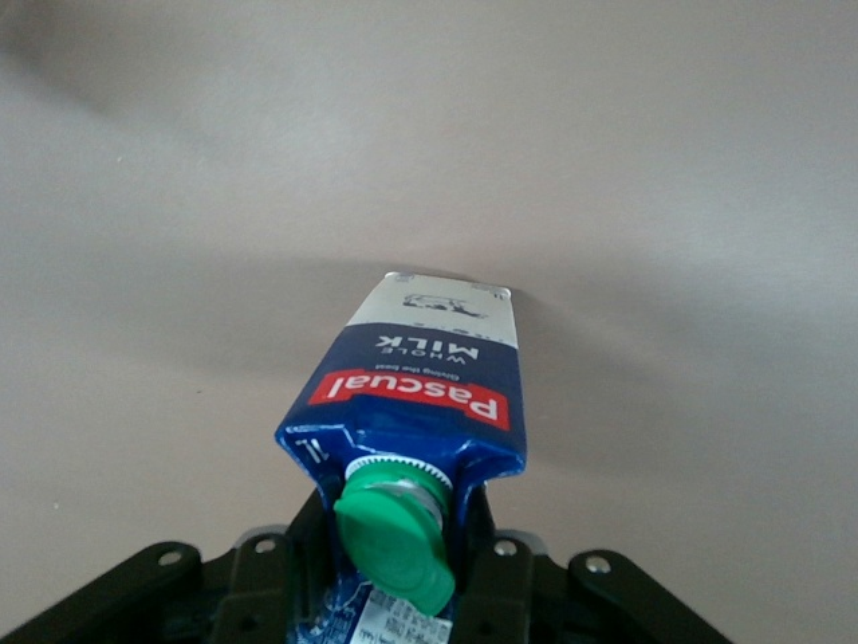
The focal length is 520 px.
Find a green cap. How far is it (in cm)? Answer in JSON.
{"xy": [396, 540], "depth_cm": 11.9}
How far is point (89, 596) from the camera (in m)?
0.097
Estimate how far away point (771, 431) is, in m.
0.350
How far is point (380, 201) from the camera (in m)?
0.329
